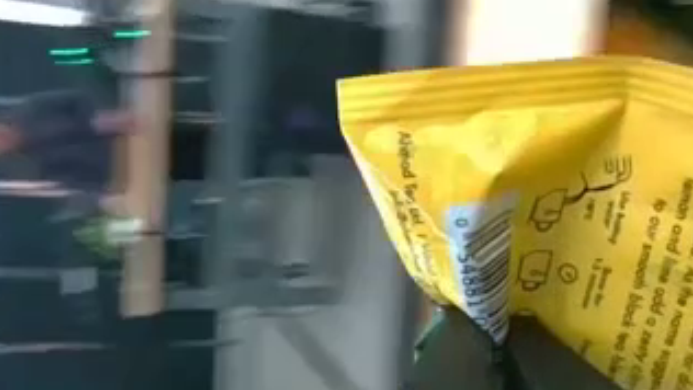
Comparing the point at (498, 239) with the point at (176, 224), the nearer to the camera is the point at (498, 239).
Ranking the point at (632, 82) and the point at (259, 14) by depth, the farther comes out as the point at (259, 14).
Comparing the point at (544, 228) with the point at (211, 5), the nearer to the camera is the point at (544, 228).
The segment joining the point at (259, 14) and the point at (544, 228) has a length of 2.6 metres.
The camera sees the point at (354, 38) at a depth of 2.6 metres.
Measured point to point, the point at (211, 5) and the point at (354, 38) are 0.6 metres apart.
